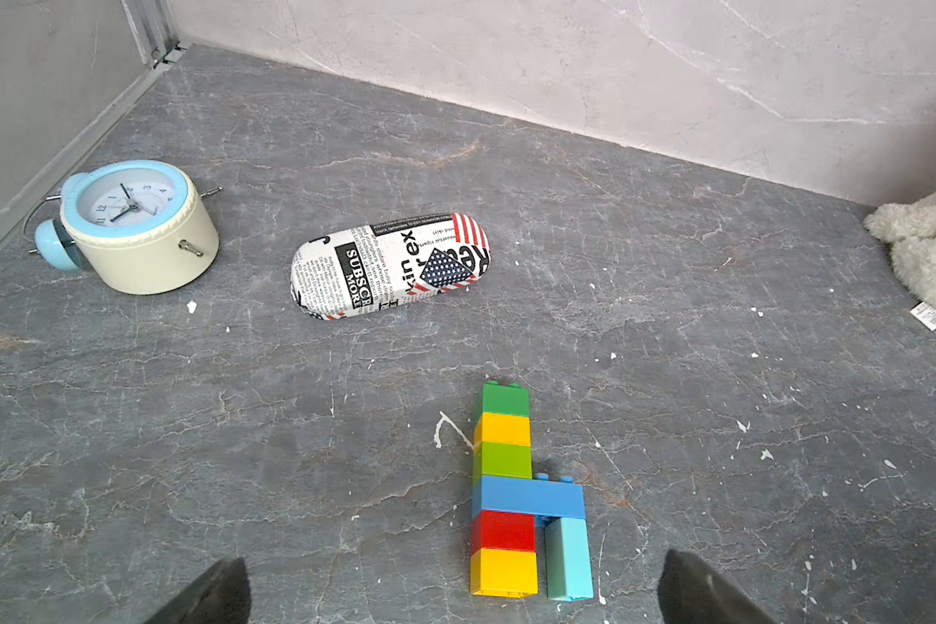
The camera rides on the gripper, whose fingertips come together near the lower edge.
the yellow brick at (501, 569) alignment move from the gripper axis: right 2.5 centimetres; down 12.0 centimetres
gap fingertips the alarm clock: 32.5 centimetres
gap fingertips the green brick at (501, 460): 17.3 centimetres
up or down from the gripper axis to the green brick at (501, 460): down
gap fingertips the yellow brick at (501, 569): 15.5 centimetres
